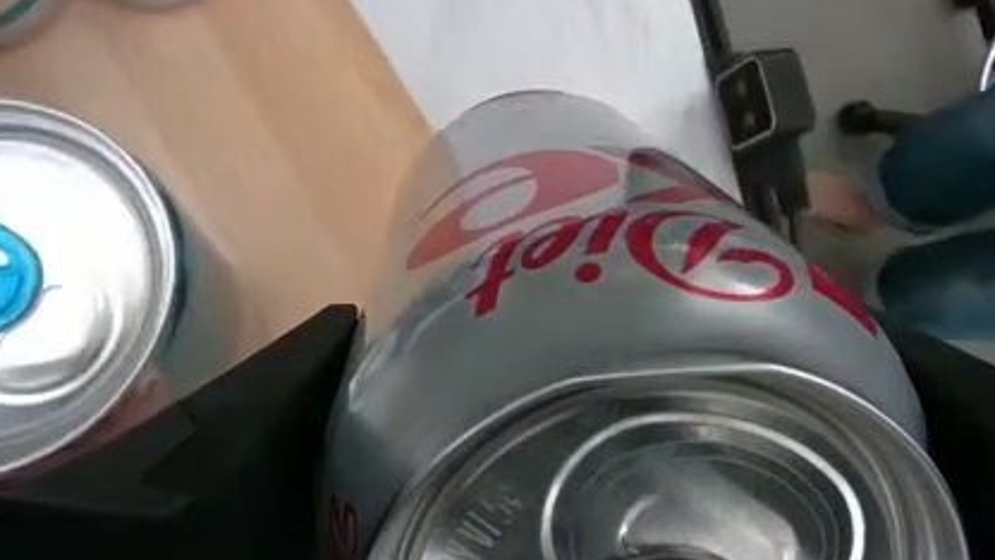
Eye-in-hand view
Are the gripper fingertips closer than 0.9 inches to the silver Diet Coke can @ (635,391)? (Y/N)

N.

